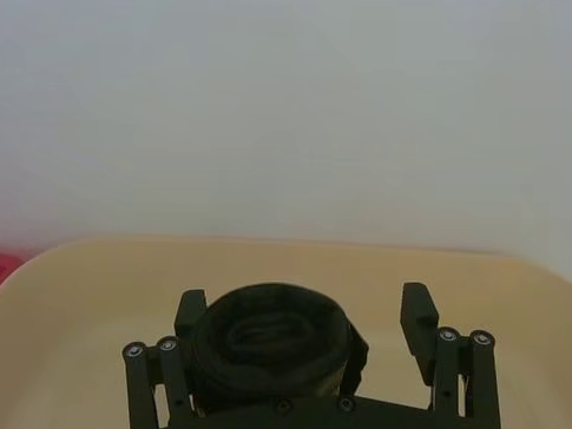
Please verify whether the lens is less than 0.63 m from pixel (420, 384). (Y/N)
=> Y
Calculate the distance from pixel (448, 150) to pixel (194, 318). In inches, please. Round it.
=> It comes to 7 in.
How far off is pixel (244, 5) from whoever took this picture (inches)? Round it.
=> The depth is 9 in.
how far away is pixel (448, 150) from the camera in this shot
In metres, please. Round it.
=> Its depth is about 0.26 m.
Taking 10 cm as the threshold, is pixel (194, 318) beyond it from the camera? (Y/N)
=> Y
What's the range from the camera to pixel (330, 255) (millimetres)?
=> About 303 mm.
